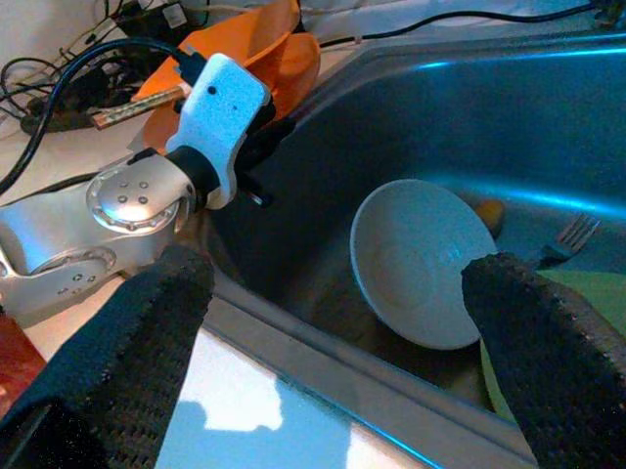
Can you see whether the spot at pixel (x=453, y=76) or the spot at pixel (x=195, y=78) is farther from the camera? the spot at pixel (x=453, y=76)
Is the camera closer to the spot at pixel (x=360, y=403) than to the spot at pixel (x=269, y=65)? yes
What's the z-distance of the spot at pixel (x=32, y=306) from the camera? 229 mm
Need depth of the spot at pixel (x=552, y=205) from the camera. 423 mm
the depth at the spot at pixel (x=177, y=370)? 80 mm
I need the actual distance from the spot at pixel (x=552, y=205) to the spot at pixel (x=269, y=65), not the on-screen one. 337 mm
